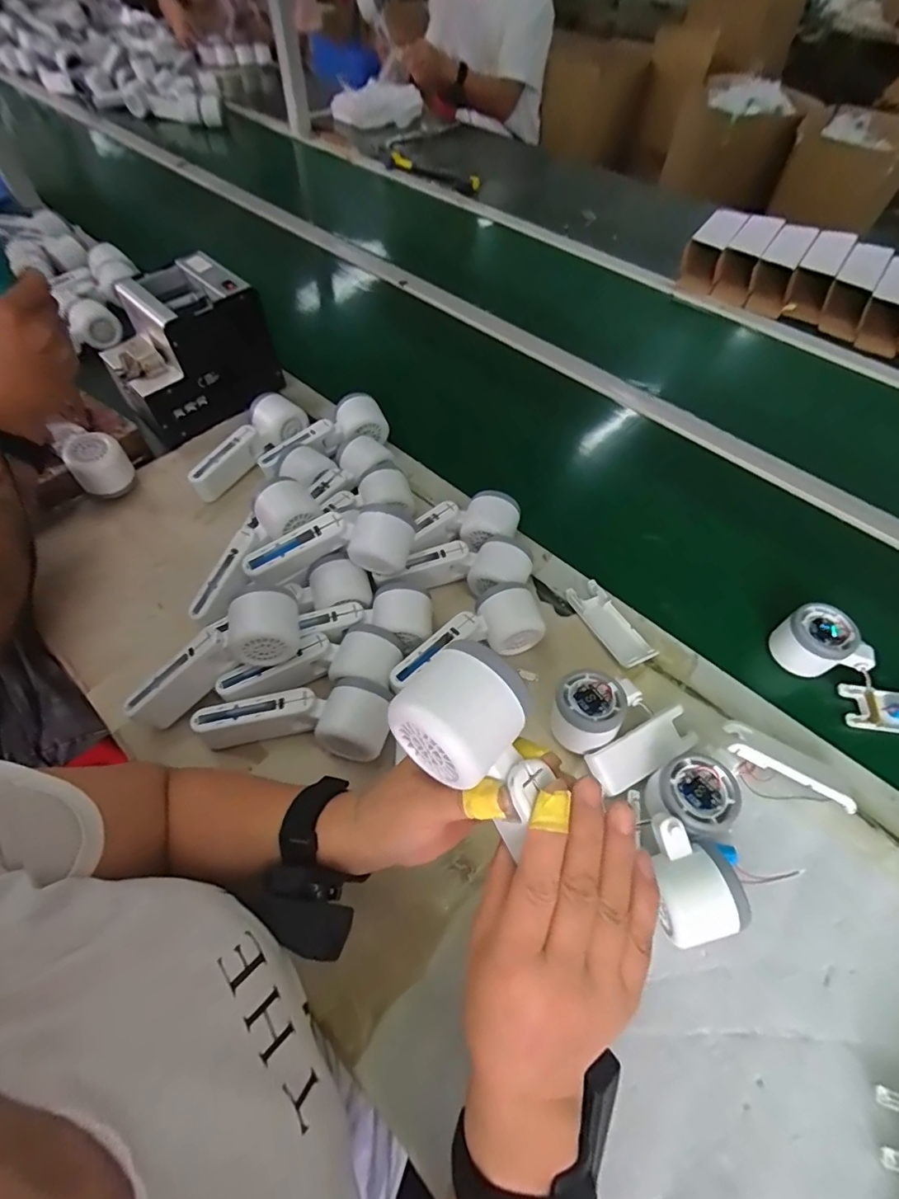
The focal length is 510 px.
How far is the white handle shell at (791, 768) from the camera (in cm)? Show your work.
Edges: (724, 734), (852, 797)
Real span ≈ 12.3 cm
Apparent span = √((852 − 724)² + (797 − 734)²) = 143 px
Depth = focal length × real span ÷ apparent span = 510 × 12.3 ÷ 143 = 43.9 cm
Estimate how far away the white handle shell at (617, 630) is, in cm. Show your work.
Edges: (570, 587), (637, 666)
Real span ≈ 10.9 cm
Apparent span = √((637 − 570)² + (666 − 587)²) = 104 px
Depth = focal length × real span ÷ apparent span = 510 × 10.9 ÷ 104 = 53.5 cm
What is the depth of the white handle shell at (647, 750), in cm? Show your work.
Edges: (587, 766), (684, 710)
Real span ≈ 9.9 cm
Apparent span = √((684 − 587)² + (766 − 710)²) = 112 px
Depth = focal length × real span ÷ apparent span = 510 × 9.9 ÷ 112 = 45.1 cm
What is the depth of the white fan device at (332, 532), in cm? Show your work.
Edges: (247, 555), (413, 544)
Real span ≈ 16.8 cm
Apparent span = √((413 − 247)² + (555 − 544)²) = 166 px
Depth = focal length × real span ÷ apparent span = 510 × 16.8 ÷ 166 = 51.6 cm
